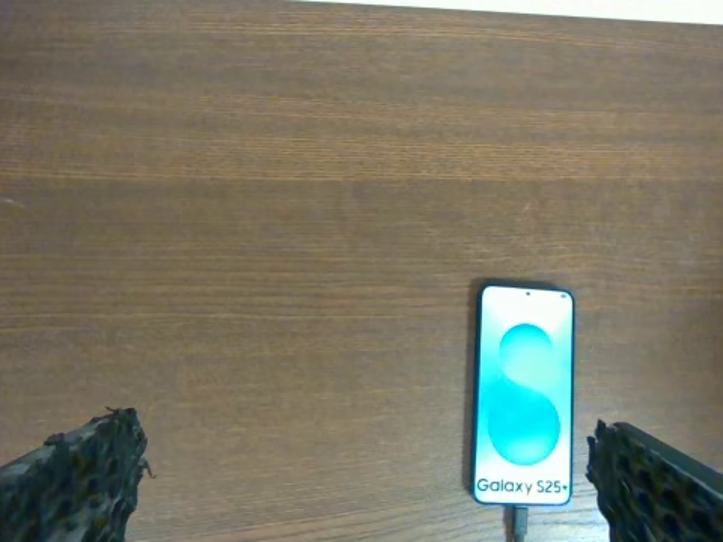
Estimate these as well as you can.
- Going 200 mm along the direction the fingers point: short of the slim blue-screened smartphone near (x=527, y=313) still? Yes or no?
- Yes
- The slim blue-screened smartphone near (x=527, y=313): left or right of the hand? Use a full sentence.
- The slim blue-screened smartphone near (x=527, y=313) lies to the gripper's right.
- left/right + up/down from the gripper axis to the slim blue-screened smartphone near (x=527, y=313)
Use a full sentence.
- The sideways and vertical offset from the gripper's axis to the slim blue-screened smartphone near (x=527, y=313) is 115 mm right and 120 mm down.
